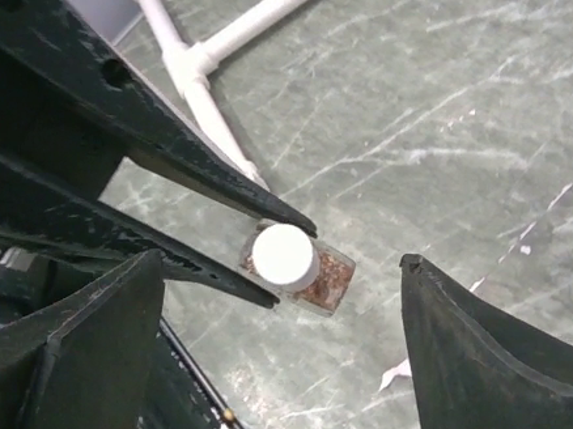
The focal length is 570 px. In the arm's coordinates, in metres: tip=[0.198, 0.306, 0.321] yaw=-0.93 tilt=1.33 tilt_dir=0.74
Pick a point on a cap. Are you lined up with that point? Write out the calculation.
Cap: at (281, 254)
Going straight down, the gripper lands at: (277, 262)
Gap right in the picture ≈ 0.003 m
Gap up in the picture ≈ 0.000 m
Picture right, in the arm's axes = (cos(yaw), sin(yaw)) = (cos(-0.93), sin(-0.93)) = (0.598, -0.802)
Picture up, in the arm's axes = (-sin(yaw), cos(yaw)) = (0.802, 0.598)
Move = gap right · picture right + gap up · picture up = 0.003 · (0.598, -0.802) + 0.000 · (0.802, 0.598) = (0.002, -0.002) m
Target = tip + move = (0.198, 0.306) + (0.002, -0.002) = (0.200, 0.304) m
Length of the move = √(0.002² + (-0.002)²) = 0.003 m
Lined up (within 0.02 m)? 0.003 < 0.02, so yes
